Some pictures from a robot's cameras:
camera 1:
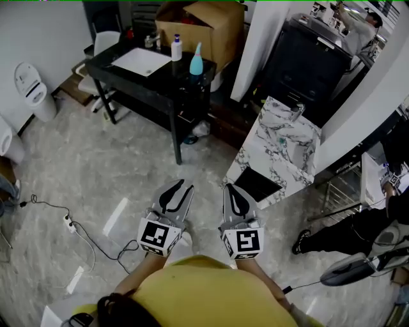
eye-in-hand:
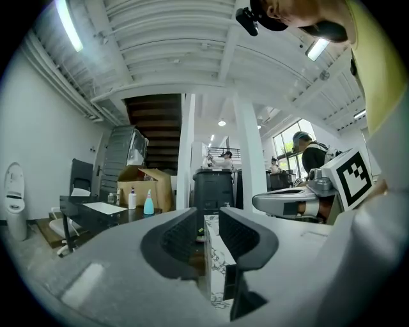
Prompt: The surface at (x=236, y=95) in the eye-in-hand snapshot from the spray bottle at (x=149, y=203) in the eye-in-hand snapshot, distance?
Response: Estimated: 188 centimeters.

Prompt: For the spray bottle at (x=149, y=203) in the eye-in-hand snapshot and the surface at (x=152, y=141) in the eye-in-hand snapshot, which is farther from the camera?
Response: The surface at (x=152, y=141) in the eye-in-hand snapshot, I'd say.

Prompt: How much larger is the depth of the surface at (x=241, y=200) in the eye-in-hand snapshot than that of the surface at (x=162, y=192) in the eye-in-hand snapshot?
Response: By about 45 centimeters.

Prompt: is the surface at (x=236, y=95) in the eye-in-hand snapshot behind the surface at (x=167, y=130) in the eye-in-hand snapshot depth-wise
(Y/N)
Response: N

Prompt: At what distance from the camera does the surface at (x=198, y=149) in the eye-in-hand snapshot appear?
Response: Its depth is about 245 centimeters.

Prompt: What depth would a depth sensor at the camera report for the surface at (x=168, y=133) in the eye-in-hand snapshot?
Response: The depth is 220 centimeters.

